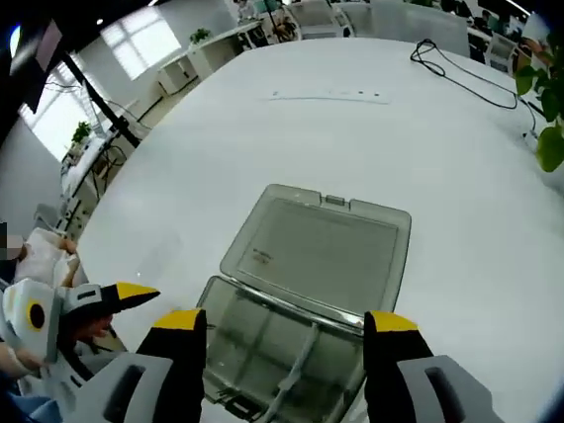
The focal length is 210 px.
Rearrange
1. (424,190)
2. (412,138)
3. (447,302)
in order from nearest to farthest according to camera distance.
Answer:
(447,302) → (424,190) → (412,138)

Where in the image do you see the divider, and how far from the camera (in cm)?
[298,366], 15.9 cm

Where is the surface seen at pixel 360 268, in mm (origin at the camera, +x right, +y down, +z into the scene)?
(70, 50, 173)

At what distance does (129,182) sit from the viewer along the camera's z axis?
465mm

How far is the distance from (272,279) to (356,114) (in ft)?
1.005

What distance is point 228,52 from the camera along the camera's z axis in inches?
117.43

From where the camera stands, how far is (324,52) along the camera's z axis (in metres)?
0.559

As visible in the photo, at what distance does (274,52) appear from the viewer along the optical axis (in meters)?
0.700

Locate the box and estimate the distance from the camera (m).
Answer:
(228, 325), 0.200 m

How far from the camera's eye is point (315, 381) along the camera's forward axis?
0.146 meters

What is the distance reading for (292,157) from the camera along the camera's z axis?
12.10 inches

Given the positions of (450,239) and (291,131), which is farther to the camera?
(291,131)

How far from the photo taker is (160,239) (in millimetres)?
303

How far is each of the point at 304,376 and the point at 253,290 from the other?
0.100 meters

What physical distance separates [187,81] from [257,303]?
16.266ft

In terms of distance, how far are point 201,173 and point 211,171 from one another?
2.3 centimetres

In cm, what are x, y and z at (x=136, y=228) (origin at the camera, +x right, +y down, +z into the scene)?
(-29.2, 3.1, 34.4)

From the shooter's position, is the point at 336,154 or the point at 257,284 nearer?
the point at 257,284

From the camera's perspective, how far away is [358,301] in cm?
15.5
